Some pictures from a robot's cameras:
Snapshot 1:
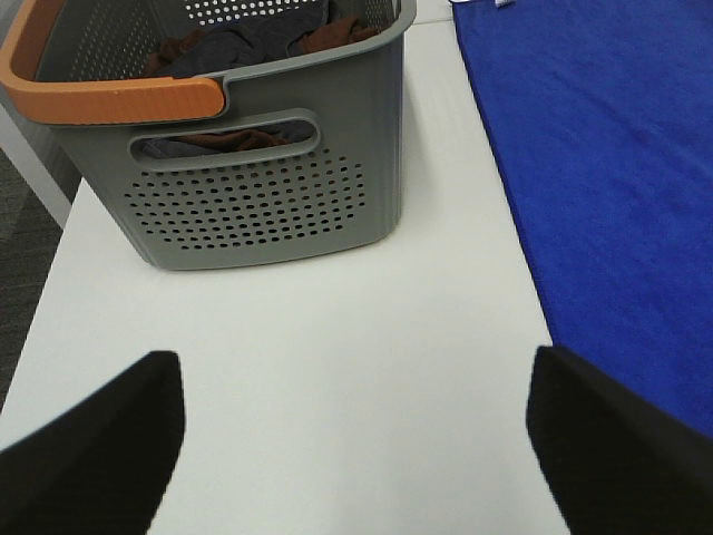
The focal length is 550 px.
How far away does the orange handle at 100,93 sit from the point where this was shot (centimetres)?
around 31.0cm

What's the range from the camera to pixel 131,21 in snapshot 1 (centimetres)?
around 54.7cm

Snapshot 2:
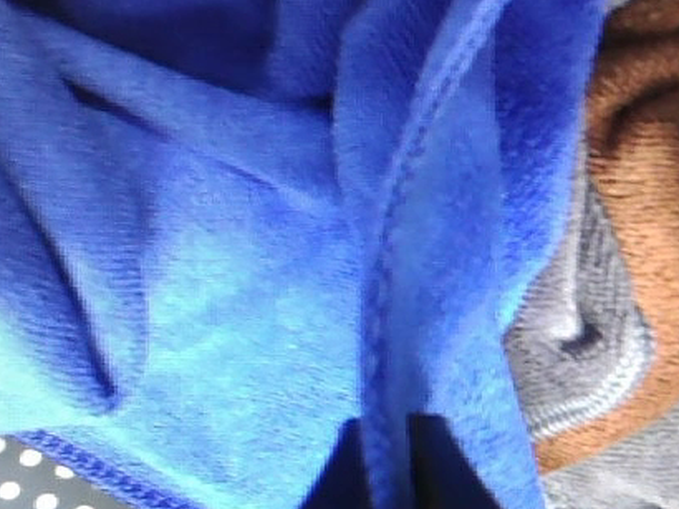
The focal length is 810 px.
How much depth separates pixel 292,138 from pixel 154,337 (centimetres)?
around 2.4cm

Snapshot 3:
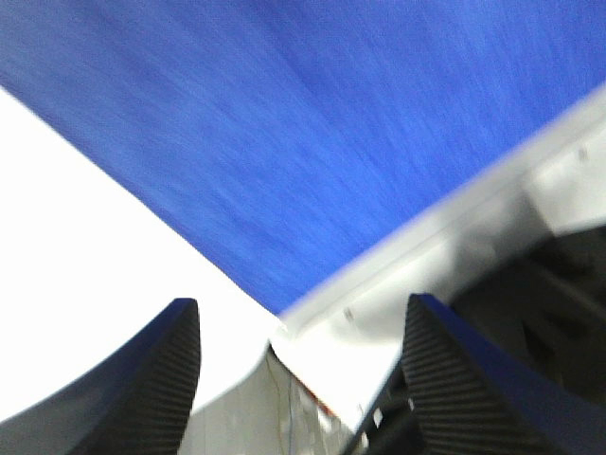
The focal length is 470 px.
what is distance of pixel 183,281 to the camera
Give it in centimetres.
around 24.6cm

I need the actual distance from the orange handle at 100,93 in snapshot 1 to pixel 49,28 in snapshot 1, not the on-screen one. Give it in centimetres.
around 13.3cm

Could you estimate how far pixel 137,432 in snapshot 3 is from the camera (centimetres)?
around 7.7cm

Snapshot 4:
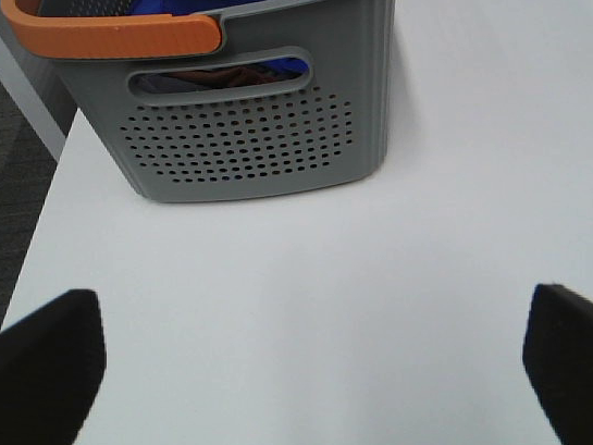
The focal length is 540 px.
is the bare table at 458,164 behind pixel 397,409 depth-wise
yes

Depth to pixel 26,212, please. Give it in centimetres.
around 132.4cm

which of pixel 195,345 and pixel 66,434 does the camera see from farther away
pixel 195,345

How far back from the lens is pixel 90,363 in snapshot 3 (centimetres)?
around 26.0cm

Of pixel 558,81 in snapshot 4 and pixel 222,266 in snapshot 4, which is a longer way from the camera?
pixel 558,81 in snapshot 4

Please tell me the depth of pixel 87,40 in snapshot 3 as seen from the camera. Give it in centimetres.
around 18.3cm

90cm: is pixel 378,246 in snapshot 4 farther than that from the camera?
no

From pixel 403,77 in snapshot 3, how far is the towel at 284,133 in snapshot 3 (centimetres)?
around 6.1cm

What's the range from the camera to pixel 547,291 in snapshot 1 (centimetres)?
around 42.0cm

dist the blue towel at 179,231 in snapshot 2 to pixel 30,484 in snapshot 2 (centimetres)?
around 10.4cm

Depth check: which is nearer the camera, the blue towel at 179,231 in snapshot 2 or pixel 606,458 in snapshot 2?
the blue towel at 179,231 in snapshot 2

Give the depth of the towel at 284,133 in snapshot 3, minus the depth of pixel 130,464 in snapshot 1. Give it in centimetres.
12.3cm

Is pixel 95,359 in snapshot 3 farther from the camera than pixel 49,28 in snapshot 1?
no

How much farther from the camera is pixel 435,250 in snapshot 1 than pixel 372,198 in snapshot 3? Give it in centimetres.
21.0cm

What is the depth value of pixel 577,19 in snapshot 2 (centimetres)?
around 12.4cm

